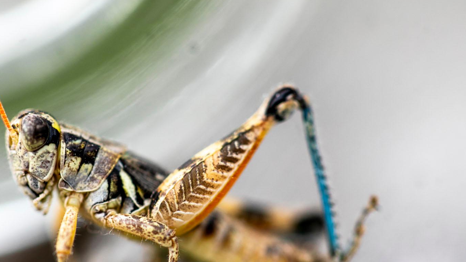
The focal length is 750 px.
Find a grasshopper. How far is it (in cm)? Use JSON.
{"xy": [176, 199], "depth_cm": 4.3}
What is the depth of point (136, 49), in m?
0.048
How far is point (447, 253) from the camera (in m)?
0.039
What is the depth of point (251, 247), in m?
0.046
